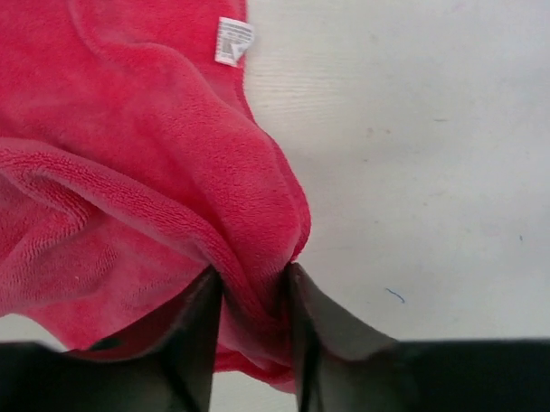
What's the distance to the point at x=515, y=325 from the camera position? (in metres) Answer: Roughly 0.335 metres.
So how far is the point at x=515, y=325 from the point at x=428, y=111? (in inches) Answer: Around 9.0 inches, point to point.
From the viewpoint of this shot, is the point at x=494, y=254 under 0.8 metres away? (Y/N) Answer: Y
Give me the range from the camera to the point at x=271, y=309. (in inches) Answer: 5.5 inches.
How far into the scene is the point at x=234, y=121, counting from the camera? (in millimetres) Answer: I'd estimate 157 millimetres.
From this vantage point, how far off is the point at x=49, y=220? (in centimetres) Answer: Somewhere near 16.7 centimetres.
